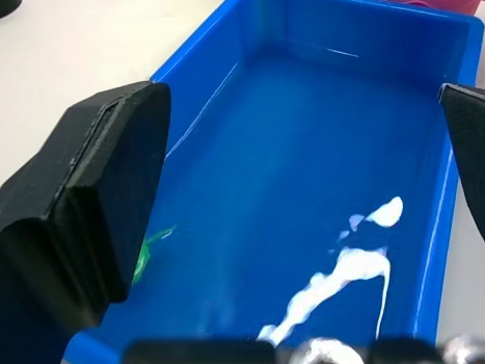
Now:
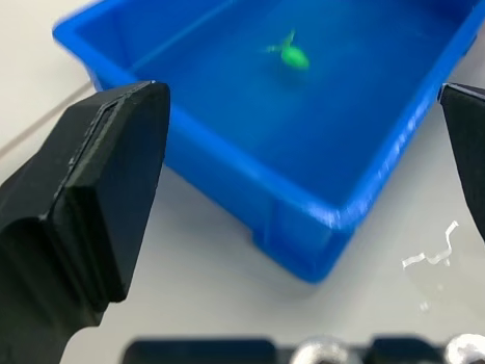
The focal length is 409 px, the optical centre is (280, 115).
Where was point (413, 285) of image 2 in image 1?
out of view
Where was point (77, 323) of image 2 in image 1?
on the gripper
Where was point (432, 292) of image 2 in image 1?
out of view
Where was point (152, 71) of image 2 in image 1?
hidden
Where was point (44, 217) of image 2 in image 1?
on the gripper
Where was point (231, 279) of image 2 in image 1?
out of view
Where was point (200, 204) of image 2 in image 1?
out of view
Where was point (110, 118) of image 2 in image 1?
on the gripper
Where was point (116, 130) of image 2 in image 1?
on the gripper
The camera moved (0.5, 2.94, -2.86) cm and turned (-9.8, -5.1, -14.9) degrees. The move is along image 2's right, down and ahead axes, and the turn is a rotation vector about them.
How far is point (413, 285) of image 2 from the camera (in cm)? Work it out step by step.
Match in image 1: out of view, so can't triangulate
Depth ~ 22.0 cm
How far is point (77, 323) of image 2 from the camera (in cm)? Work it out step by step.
Match in image 1: it moves with the camera, so can't triangulate
Depth ~ 6.6 cm
